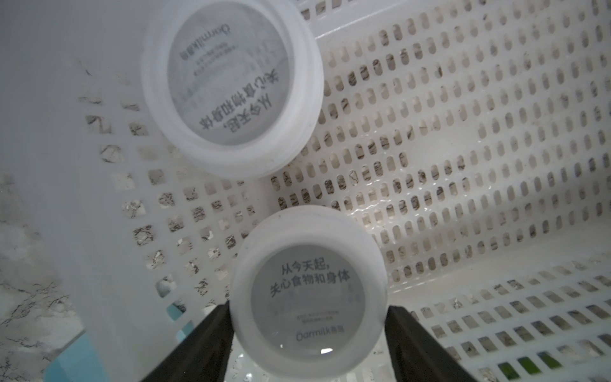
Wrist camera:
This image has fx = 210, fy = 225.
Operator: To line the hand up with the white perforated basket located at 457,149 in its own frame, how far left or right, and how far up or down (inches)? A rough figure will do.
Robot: The alignment correction needed for the white perforated basket located at 457,149 in the gripper's own frame is 4 in to the right and 2 in up.
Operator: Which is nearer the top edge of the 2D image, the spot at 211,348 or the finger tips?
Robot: The finger tips are closer to the top edge than the spot at 211,348.
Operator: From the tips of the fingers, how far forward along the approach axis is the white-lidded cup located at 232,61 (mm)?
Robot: 29 mm more.
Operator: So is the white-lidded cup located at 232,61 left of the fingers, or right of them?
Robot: Left.
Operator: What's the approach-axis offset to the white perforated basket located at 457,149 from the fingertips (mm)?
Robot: I'd say 89 mm.
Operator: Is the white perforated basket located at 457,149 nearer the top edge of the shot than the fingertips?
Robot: Yes.
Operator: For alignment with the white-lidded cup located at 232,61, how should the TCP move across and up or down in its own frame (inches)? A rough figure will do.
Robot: In the gripper's frame, pointing the fingers straight at the white-lidded cup located at 232,61 calls for a shift of 1 in to the left and 4 in up.
